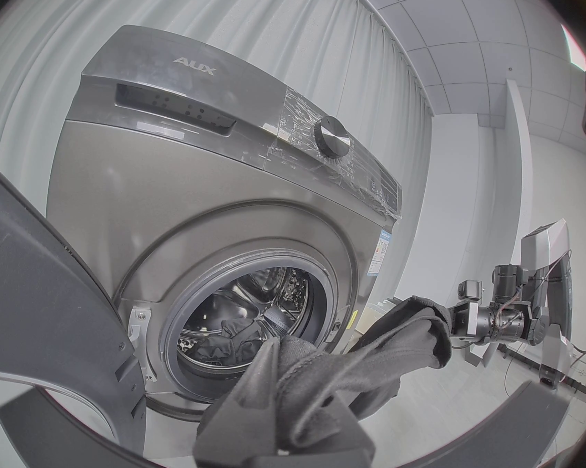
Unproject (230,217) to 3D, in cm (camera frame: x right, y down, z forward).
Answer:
(-7.1, -1.9, 19.5)

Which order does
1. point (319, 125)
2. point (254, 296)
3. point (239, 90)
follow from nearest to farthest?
point (239, 90) < point (319, 125) < point (254, 296)

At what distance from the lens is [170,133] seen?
13.2 cm

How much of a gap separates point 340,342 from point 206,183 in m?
0.466

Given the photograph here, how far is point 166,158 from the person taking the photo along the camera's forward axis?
5.35 inches

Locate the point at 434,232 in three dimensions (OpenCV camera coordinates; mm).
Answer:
(1844, -44, 2007)

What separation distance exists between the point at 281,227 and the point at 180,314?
16.9cm

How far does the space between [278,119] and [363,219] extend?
0.230 metres

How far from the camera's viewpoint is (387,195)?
360 mm

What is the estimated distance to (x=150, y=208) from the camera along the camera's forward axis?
0.137m

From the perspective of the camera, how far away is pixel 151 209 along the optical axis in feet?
0.453

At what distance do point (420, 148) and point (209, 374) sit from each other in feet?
8.836

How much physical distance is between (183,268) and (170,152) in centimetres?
12.2

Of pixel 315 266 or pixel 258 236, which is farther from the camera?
pixel 315 266

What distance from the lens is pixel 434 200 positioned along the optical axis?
204.2 cm

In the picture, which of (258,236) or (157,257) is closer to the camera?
(157,257)

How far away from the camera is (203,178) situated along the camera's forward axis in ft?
0.527

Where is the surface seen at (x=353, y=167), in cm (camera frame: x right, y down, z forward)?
(9.8, -10.7, 27.5)

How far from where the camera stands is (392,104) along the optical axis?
1324mm

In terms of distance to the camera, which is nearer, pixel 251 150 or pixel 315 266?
pixel 251 150

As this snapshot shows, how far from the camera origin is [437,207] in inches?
78.88

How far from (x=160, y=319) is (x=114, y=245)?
0.334 feet

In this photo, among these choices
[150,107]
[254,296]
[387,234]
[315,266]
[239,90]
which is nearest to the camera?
[150,107]
